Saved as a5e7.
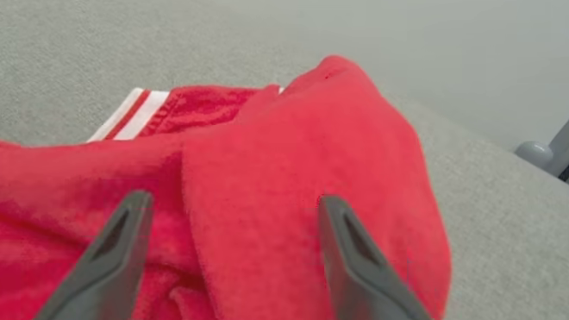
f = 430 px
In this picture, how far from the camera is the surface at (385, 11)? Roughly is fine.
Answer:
Around 61 cm.
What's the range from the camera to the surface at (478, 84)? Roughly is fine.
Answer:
It's roughly 57 cm from the lens.
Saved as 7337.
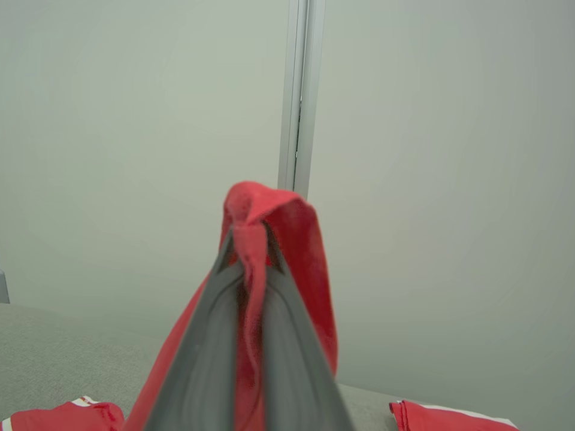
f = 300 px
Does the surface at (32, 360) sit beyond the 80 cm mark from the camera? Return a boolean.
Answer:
False
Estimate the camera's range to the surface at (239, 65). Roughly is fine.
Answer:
I'd estimate 61 cm.
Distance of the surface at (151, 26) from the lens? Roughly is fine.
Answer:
Somewhere near 63 cm.
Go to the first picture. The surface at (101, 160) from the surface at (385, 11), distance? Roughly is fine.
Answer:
About 56 cm, straight-line.
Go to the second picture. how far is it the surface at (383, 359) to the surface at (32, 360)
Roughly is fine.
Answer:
Around 68 cm, point to point.
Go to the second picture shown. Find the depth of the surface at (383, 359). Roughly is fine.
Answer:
69 cm.
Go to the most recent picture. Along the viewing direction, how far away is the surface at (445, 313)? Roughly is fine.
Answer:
About 65 cm.
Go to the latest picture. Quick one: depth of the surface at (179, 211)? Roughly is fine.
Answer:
That's 71 cm.
